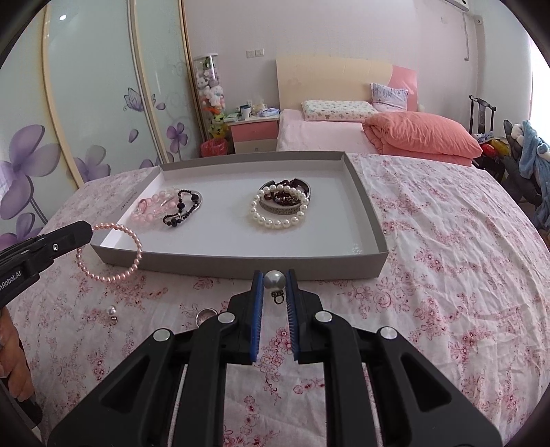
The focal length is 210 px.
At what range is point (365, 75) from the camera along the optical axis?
1577 mm

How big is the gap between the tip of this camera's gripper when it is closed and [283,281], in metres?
0.009

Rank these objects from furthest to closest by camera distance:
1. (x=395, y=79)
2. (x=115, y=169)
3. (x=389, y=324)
(x=395, y=79) > (x=115, y=169) > (x=389, y=324)

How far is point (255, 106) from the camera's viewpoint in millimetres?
1865

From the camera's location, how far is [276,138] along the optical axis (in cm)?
184.1

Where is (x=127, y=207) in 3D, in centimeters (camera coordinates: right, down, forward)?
(-22.2, -2.4, 26.3)

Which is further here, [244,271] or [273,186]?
[273,186]

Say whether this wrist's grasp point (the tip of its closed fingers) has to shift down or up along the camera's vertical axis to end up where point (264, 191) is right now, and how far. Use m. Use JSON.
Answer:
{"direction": "up", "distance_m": 0.076}

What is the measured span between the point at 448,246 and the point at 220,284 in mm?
254

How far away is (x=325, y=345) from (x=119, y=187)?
1.651 feet

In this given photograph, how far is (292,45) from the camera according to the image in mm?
1513

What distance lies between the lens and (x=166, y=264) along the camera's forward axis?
7.18 inches

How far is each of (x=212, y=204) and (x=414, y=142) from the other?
105.7 centimetres

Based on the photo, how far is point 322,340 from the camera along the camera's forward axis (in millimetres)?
68

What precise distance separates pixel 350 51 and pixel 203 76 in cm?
146.5

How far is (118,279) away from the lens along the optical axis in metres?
0.191

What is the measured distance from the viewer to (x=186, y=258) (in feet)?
0.559

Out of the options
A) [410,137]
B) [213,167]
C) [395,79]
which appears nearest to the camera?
[213,167]

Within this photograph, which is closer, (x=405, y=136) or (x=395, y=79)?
(x=405, y=136)

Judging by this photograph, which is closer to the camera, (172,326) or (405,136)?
(172,326)

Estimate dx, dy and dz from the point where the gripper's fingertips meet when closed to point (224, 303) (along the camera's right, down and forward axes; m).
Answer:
(-0.044, 0.033, 0.040)

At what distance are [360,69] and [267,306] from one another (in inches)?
89.10

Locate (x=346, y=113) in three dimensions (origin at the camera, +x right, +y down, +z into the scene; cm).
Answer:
(58.2, -89.2, 148.9)

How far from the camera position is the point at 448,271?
0.525 ft

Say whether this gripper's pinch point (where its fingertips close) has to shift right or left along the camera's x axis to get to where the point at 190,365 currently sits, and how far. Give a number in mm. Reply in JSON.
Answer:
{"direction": "left", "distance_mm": 27}

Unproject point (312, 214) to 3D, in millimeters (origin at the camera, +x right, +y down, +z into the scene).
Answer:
(45, -11, 247)

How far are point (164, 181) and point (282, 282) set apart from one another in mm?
329
